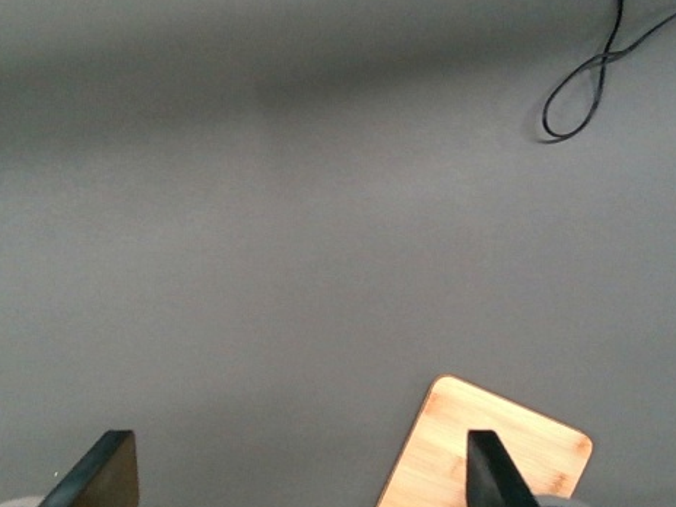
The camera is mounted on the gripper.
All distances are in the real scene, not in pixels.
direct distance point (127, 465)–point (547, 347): 46.3 centimeters
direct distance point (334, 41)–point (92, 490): 47.2 centimeters
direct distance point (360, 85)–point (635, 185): 27.2 centimeters
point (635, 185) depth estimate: 52.5 centimeters
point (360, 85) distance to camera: 52.3 centimeters
